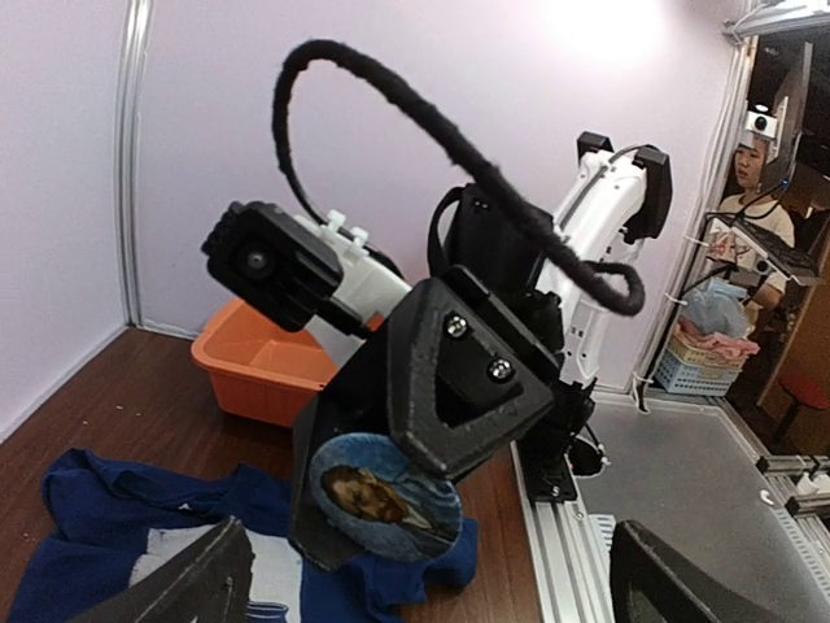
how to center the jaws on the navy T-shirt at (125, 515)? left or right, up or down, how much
left: 319 millimeters, down: 243 millimeters
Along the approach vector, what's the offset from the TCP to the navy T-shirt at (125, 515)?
173 millimeters
